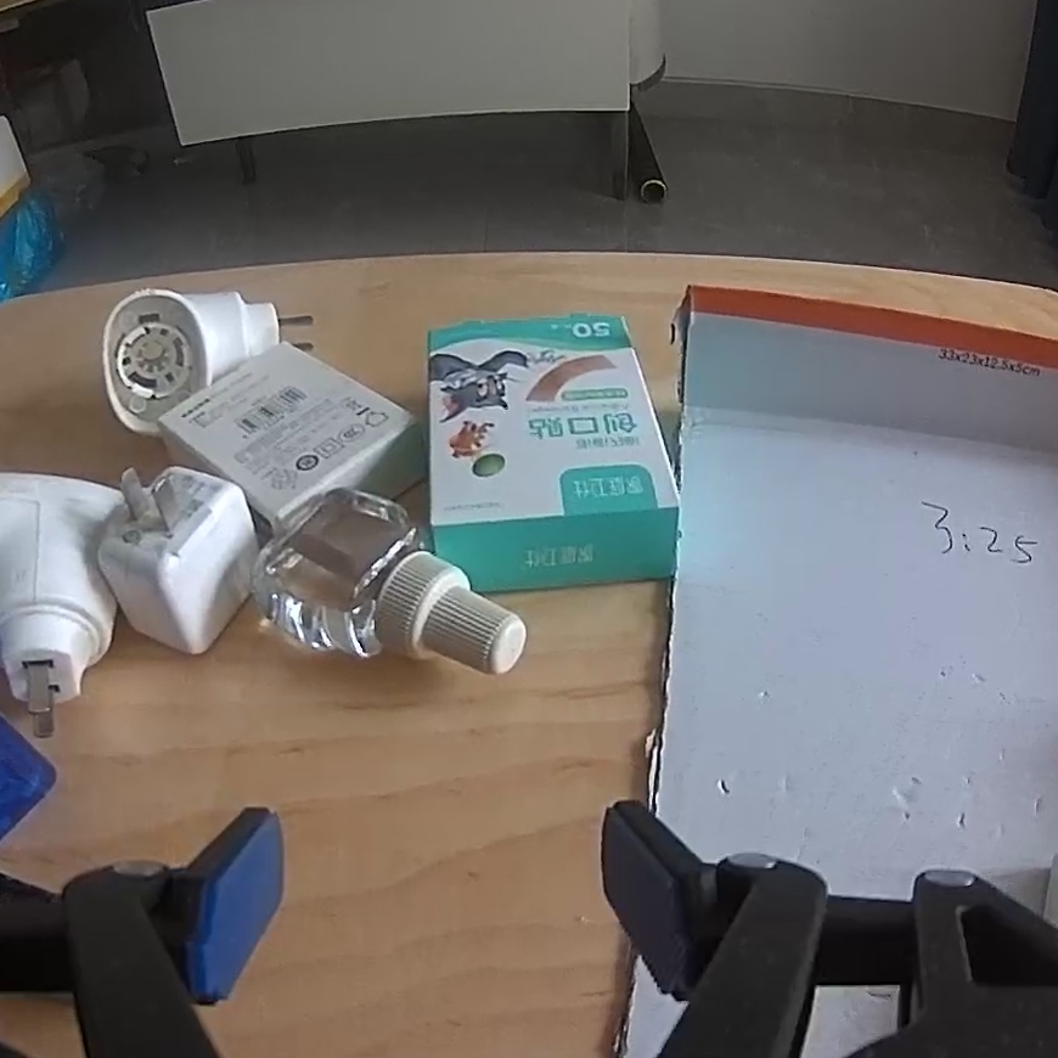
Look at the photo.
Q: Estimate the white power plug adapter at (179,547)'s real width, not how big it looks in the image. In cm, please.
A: About 4.5cm
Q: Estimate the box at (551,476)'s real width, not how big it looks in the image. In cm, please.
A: About 6.9cm
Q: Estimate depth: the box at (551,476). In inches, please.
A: About 9.9in
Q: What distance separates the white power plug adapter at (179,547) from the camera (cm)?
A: About 23.6cm
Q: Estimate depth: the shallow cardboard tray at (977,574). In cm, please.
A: About 24.8cm
